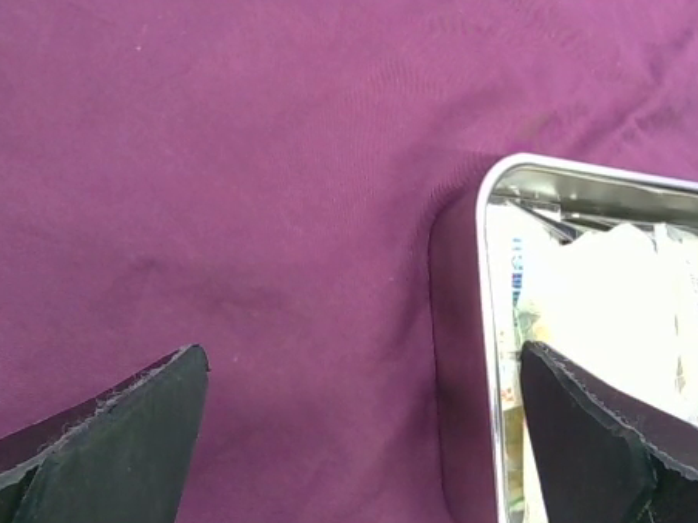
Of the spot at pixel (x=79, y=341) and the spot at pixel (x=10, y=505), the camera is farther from the spot at pixel (x=79, y=341).
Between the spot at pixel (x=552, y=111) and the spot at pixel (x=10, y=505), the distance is 0.287 m.
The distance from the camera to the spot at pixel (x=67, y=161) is 0.202 m.
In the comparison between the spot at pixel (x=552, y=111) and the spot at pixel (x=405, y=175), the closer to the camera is the spot at pixel (x=405, y=175).
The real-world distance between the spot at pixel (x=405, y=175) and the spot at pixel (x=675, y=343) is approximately 0.148 m.
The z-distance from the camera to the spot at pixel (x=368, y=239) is 0.243 m.
